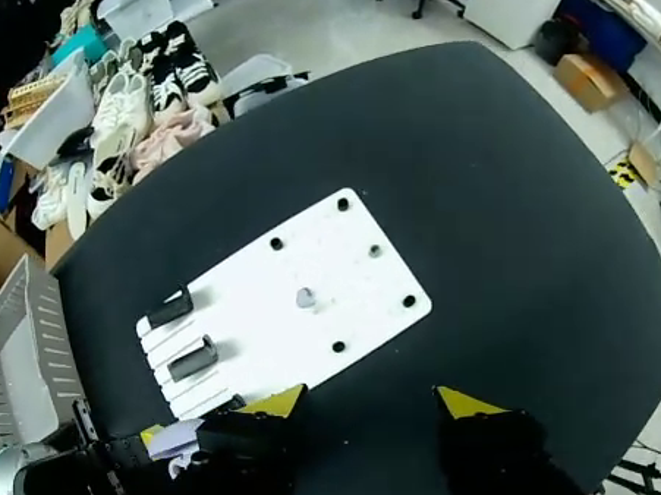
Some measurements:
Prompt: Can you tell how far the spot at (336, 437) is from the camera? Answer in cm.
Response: Close to 26.2 cm.

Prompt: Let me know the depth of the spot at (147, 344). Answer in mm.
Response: Roughly 299 mm.

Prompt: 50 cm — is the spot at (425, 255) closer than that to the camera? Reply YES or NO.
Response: YES

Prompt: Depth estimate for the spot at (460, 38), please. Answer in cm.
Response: Roughly 154.1 cm.

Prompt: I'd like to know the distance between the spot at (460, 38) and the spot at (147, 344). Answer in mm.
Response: About 2178 mm apart.

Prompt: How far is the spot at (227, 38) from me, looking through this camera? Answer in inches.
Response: Around 66.4 in.

